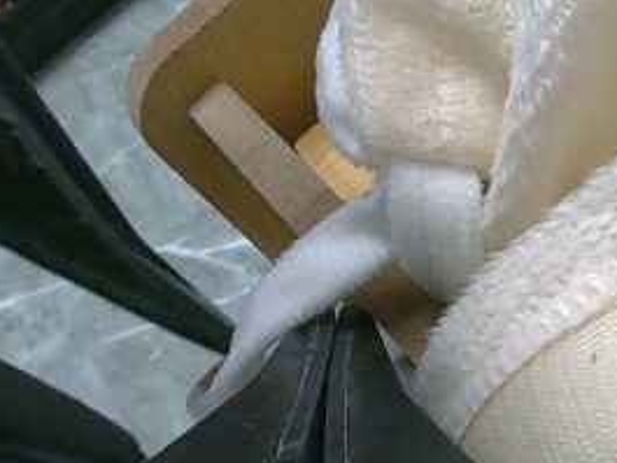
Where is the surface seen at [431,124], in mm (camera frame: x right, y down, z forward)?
(15, -13, 111)

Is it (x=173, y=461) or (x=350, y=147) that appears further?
(x=350, y=147)

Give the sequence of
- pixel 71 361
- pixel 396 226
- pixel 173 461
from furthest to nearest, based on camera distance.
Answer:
1. pixel 71 361
2. pixel 396 226
3. pixel 173 461

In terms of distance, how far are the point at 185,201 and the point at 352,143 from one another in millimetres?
206

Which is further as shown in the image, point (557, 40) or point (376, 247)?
point (376, 247)

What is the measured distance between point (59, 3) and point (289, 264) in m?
0.300

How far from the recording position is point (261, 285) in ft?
0.448

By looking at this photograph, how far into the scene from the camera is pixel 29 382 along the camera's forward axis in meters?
0.169

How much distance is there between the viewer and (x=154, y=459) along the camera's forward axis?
0.088m

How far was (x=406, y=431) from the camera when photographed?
9.3 cm

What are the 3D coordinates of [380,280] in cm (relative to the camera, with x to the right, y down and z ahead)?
(1.0, 0.7, 12.5)

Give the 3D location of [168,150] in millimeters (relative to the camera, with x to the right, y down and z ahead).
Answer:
(-27, -16, 181)

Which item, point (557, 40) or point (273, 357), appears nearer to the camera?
point (557, 40)

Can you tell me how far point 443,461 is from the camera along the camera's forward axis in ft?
0.275

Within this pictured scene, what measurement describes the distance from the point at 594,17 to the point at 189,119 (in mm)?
108

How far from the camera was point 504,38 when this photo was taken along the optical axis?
105mm

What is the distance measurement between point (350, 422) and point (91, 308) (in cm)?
23.1

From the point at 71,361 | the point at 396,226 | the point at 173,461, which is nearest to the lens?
the point at 173,461

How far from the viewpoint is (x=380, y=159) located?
0.114 metres

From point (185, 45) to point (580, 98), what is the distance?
0.100 m

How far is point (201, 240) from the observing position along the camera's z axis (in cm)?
30.5

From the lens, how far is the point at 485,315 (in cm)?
9.1
